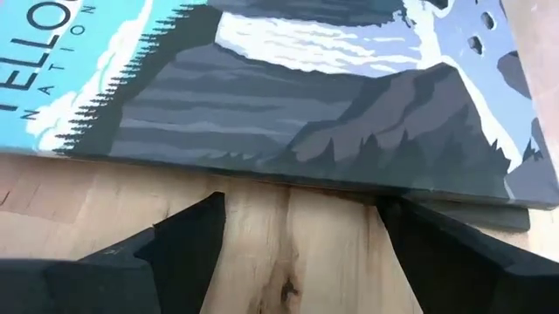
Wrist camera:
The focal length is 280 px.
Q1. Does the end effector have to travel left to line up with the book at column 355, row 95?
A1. no

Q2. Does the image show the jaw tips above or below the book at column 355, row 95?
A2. below

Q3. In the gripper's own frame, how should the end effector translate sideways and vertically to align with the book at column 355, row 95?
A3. right by 0.017 meters, up by 0.042 meters

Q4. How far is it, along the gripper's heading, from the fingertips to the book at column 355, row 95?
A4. 0.007 meters

